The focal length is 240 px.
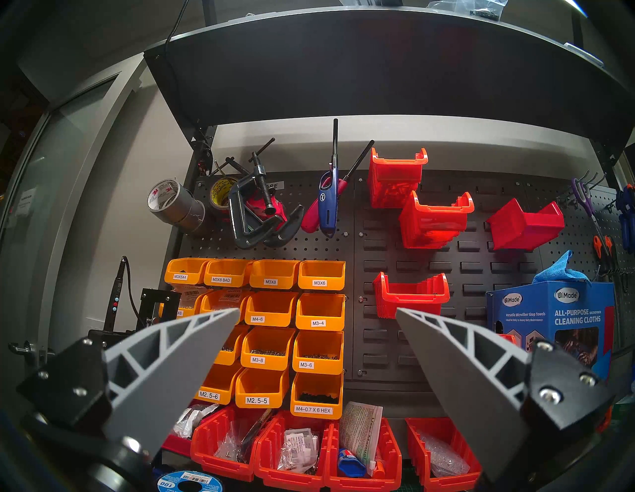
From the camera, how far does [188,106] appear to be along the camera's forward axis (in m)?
0.626

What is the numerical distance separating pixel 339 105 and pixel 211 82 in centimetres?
34.1

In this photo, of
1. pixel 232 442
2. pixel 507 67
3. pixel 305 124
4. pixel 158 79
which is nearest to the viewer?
pixel 232 442

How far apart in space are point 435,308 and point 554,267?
213 mm

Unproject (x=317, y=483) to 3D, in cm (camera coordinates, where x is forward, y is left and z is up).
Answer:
(27.3, -0.1, -32.0)

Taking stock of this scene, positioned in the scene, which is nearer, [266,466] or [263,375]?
[266,466]

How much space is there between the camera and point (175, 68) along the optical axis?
0.506m

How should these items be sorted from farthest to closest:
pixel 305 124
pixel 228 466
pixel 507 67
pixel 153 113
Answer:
pixel 153 113
pixel 305 124
pixel 507 67
pixel 228 466

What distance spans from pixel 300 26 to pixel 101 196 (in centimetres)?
101.3

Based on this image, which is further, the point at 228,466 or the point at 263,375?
the point at 263,375

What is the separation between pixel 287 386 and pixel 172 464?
32.4cm

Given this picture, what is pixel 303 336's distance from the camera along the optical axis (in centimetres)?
47.6

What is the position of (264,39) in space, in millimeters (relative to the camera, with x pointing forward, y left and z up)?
(454, 114, 447)

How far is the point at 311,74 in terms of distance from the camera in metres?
0.538

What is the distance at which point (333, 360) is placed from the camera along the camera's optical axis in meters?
0.422

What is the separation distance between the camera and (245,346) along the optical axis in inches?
17.69

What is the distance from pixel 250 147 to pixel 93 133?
0.713 meters

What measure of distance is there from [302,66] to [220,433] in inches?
30.49

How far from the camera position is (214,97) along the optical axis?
23.70 inches

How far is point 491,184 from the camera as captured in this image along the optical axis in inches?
22.65

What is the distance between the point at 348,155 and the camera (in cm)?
77.6

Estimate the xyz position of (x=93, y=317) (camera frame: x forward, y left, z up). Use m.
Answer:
(0.716, 0.790, -0.248)

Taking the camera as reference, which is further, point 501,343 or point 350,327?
point 350,327
